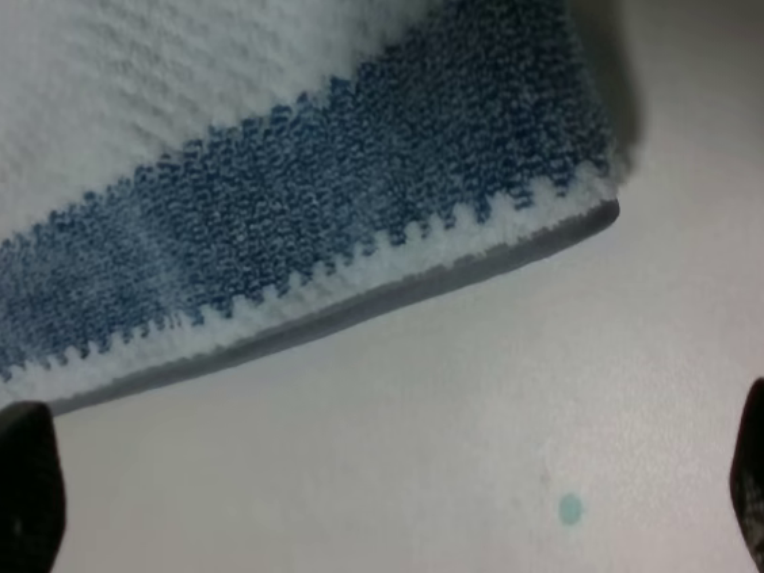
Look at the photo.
<question>What's the remaining forward stroke to the towel near x=263, y=153 in inches? Digits only.</question>
<answer>4.2</answer>
<question>How far left or right of the fingertips is the towel near x=263, y=153 in inches?</question>
<answer>left: 1.2</answer>
<question>In the gripper frame, how far must I translate up or down so I'm aligned with the towel near x=263, y=153 in inches?</question>
<answer>up: 0.6</answer>
